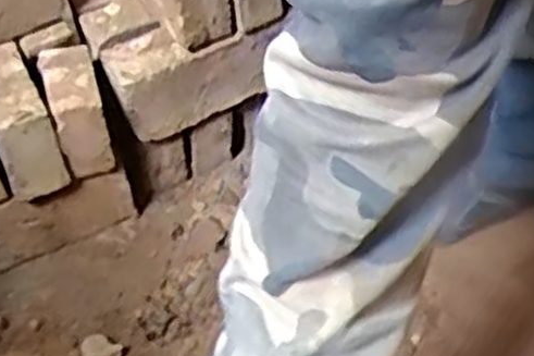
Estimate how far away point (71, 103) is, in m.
0.875
